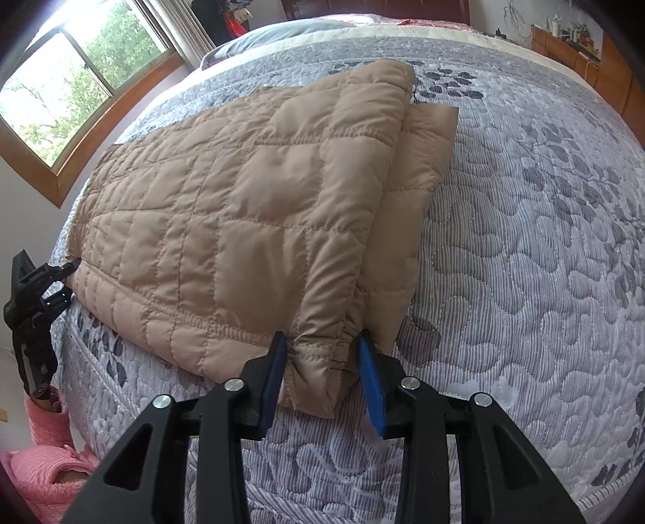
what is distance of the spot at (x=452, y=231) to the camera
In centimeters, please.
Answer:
13.7
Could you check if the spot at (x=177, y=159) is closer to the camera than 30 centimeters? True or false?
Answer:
true
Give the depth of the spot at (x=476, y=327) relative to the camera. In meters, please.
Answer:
0.114
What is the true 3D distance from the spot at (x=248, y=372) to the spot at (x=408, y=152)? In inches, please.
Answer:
5.4
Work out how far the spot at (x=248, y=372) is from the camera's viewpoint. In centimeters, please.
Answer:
8.5
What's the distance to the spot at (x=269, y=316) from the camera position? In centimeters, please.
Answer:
11.9
